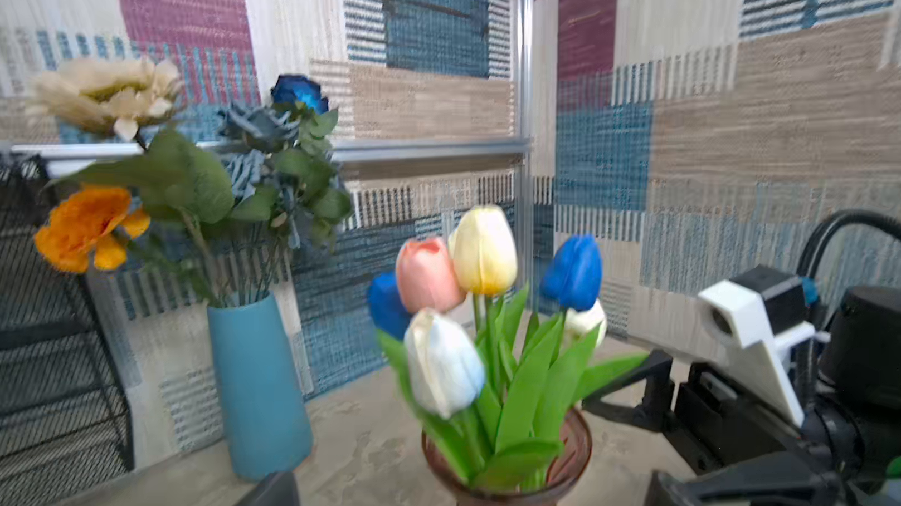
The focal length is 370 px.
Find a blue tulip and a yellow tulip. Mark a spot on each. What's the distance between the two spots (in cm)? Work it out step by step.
Blue tulip: pixel (575, 272), depth: about 21.1 cm
Yellow tulip: pixel (482, 240), depth: about 19.3 cm
Gap in the image plane: about 5.5 cm
Depth gap = 21.1 - 19.3 = 1.8 cm
Distance = sqrt(gap in the image plane^2 + depth gap^2) = sqrt(5.5^2 + 1.8^2) = 5.8 cm
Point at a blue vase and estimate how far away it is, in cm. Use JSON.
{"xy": [267, 423], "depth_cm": 45.8}
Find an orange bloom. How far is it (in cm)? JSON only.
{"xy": [84, 219], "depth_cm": 30.2}
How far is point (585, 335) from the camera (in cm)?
21.6
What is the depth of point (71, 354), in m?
0.436
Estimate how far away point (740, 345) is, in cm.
22.4
